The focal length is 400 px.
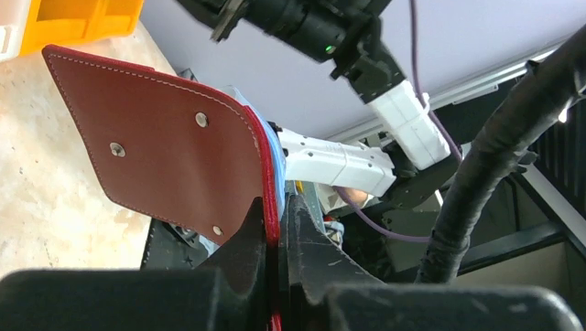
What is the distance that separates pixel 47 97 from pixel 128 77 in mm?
276

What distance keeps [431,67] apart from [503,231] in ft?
13.68

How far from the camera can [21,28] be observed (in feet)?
0.97

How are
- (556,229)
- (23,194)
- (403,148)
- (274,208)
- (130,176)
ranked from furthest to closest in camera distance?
1. (556,229)
2. (403,148)
3. (23,194)
4. (130,176)
5. (274,208)

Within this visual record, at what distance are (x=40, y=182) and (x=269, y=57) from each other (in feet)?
1.79

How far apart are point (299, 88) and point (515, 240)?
13.994ft

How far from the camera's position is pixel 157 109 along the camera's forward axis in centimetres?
16.1

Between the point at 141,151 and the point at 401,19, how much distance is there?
71.6 centimetres

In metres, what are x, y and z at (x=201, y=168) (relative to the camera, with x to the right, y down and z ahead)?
(-0.039, 0.001, 0.169)

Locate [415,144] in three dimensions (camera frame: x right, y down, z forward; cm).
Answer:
(17.0, -2.9, 55.5)

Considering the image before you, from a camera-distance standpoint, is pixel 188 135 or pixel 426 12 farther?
pixel 426 12

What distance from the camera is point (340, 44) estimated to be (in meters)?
0.42

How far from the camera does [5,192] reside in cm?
28.9

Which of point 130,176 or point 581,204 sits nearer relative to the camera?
point 130,176

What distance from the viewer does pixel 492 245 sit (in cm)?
431.1

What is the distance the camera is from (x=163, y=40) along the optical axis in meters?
0.73

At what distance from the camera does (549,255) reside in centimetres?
417.0

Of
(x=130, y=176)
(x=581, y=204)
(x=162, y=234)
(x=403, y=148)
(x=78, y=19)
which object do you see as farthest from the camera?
(x=581, y=204)

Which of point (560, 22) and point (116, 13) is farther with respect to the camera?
point (560, 22)

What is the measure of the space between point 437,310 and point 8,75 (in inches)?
16.09

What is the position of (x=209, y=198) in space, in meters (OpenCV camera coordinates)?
(-0.038, 0.015, 0.179)

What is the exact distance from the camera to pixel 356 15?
1.320ft

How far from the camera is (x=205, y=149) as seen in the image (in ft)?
0.53
